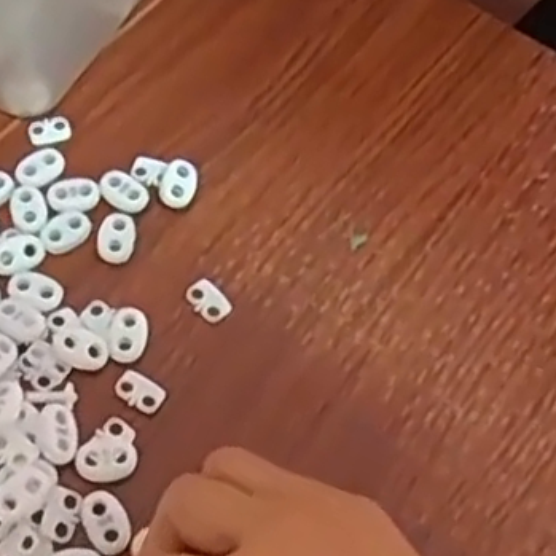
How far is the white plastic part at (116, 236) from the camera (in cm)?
40.9
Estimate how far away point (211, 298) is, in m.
0.39
